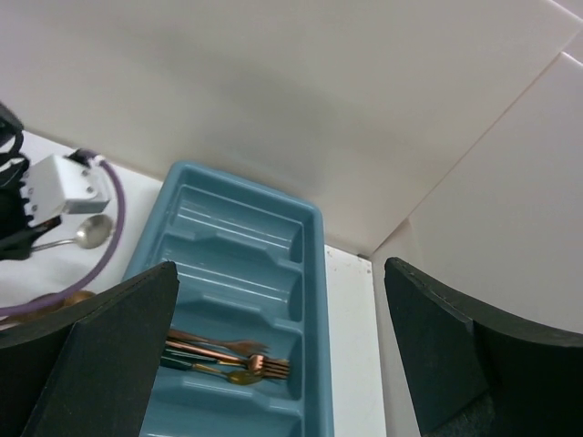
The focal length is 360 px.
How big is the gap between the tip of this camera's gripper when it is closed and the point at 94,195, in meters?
0.280

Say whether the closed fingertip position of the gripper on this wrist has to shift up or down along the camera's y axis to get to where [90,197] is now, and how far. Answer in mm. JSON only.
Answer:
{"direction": "up", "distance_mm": 42}

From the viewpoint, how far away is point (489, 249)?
0.518m

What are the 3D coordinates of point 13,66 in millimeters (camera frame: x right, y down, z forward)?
(-457, -251, 580)

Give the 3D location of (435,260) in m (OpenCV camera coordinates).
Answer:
(0.246, 0.069, 0.620)

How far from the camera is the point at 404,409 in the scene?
564 millimetres

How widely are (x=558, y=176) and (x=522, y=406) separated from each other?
0.497 m

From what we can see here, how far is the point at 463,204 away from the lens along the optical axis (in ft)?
1.954

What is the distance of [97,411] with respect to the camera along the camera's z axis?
0.088 meters

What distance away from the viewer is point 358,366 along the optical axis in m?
0.622

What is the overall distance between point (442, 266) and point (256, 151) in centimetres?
38.1

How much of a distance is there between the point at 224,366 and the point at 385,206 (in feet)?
1.400

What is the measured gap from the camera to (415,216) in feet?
2.342

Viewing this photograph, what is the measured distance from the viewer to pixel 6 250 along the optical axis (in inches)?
13.96

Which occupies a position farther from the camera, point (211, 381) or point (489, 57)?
point (489, 57)

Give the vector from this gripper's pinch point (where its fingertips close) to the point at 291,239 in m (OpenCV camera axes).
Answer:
(0.002, 0.019, 0.572)

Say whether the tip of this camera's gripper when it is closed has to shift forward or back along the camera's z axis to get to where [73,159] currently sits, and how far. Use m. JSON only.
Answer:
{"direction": "forward", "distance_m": 0.202}

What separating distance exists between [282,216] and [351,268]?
0.643 ft

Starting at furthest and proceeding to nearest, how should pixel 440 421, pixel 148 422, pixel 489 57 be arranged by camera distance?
1. pixel 489 57
2. pixel 148 422
3. pixel 440 421

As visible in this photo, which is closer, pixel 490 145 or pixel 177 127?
pixel 490 145

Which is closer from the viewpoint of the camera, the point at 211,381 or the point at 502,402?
the point at 502,402

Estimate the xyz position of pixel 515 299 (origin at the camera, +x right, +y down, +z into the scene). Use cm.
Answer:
(28.4, 10.0, 45.6)

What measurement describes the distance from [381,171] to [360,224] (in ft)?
0.467

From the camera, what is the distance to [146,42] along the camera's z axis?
0.537 m

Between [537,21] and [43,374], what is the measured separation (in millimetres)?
627

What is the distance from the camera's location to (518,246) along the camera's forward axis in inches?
18.70

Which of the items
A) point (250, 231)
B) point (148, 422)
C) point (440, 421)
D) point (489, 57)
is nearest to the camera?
point (440, 421)
